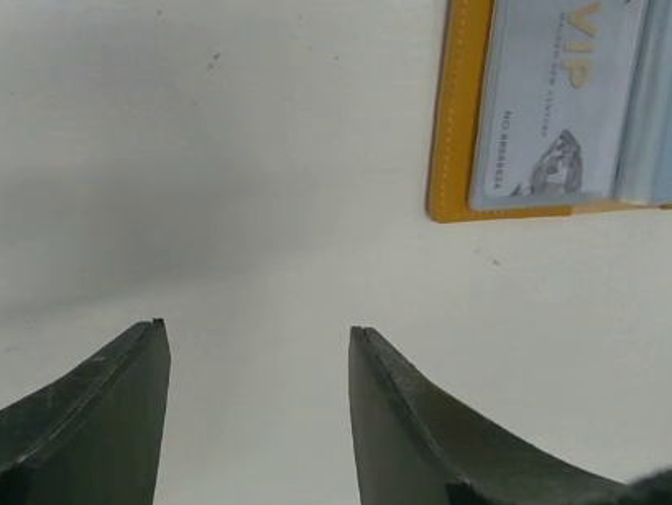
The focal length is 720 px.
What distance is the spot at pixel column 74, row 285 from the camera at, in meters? 0.194 m.
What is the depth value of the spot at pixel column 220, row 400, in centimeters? 22.5 cm.
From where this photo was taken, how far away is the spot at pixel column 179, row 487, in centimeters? 22.8 cm.
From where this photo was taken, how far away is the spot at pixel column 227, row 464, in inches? 9.2 in.
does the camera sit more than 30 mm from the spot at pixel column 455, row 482 Yep.
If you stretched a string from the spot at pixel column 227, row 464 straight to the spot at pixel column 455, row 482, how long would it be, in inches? 7.0 in.
